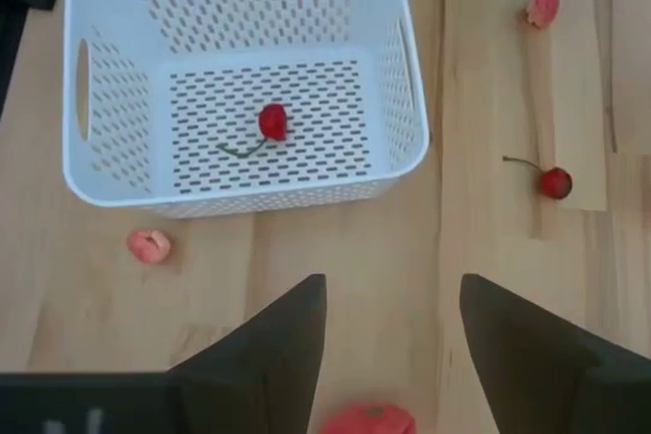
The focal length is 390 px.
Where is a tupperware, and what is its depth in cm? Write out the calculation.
Position in the image: (415, 121)
Endpoints: (62, 109), (426, 109)
Span in the image = 426 - 62 = 364 px
Real span ≈ 19.9 cm
Distance = focal length * real span / span in the image = 390 * 19.9 / 364 = 21.3 cm
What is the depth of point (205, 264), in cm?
28.0
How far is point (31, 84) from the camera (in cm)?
29.7
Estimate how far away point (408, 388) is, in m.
0.27
